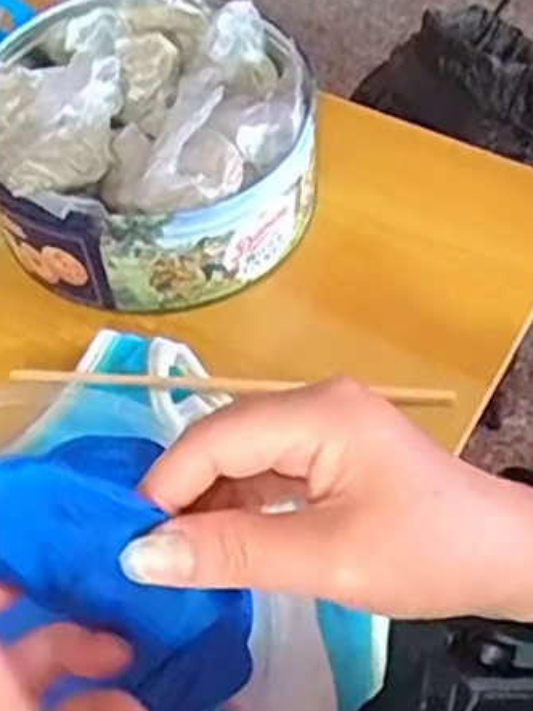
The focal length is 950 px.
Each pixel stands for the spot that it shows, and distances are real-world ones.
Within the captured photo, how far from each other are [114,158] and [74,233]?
2.12 inches

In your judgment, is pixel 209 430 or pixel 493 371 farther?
pixel 493 371

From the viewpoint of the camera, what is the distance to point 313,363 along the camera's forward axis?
19.88 inches

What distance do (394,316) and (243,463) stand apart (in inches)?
9.58

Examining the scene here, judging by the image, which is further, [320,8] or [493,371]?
[320,8]

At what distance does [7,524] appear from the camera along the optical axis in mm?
424

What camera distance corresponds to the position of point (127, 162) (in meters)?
0.51

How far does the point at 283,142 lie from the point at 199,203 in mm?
68

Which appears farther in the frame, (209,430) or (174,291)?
(174,291)

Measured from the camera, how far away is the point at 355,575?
0.28 m

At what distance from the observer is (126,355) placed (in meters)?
0.50

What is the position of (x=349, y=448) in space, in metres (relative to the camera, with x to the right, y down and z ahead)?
(0.025, 0.028, 0.287)

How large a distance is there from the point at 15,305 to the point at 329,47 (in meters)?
0.93

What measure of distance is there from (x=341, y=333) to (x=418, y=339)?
0.04m

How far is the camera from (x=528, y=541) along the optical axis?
0.30m

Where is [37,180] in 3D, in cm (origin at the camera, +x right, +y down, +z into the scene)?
(-11.4, -8.7, 48.0)

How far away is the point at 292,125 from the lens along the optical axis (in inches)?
19.62

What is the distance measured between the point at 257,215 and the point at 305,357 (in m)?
0.08

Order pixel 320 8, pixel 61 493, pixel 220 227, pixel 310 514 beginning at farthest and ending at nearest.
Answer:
pixel 320 8 > pixel 220 227 > pixel 61 493 > pixel 310 514

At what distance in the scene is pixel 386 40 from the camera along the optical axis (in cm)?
133.0

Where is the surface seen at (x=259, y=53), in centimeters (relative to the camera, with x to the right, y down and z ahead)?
(-0.4, -17.4, 55.7)

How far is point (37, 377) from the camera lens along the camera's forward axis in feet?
1.61

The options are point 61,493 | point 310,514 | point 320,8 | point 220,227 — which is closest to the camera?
point 310,514
